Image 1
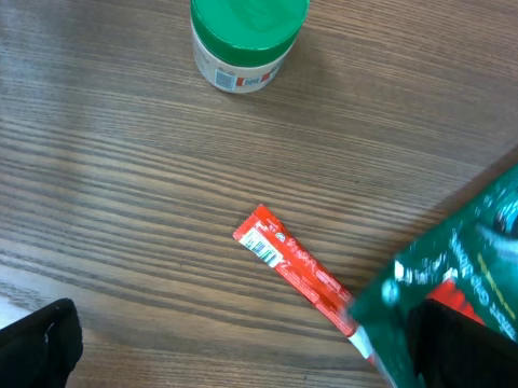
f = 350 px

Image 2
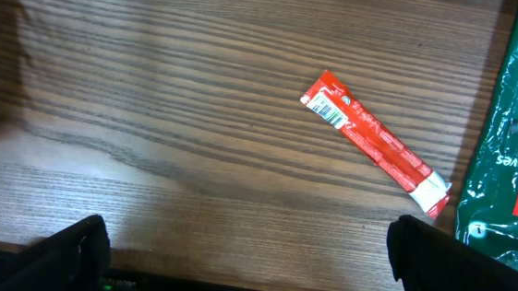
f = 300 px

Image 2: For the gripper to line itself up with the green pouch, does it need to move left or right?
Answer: Right.
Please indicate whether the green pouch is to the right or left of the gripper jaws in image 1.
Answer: Right.
